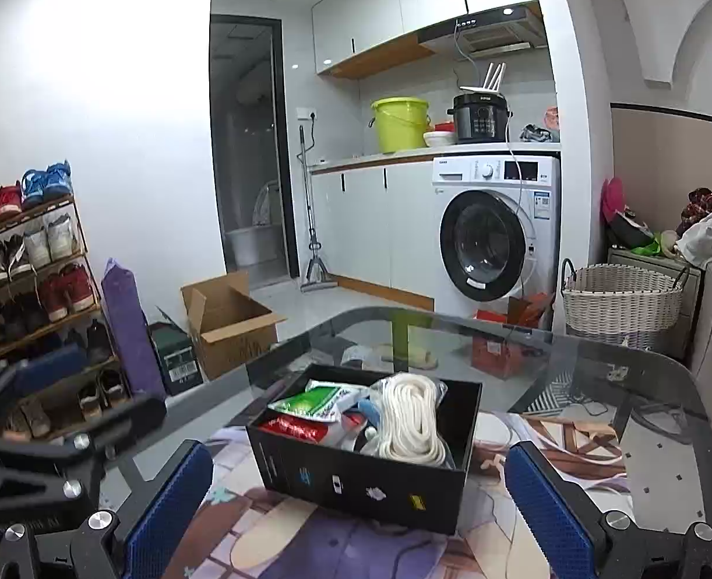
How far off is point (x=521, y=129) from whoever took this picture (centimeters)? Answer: Roughly 154.7 cm.
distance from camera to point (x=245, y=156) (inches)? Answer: Roughly 91.2 in.
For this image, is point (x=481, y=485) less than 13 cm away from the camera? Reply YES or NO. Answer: NO.
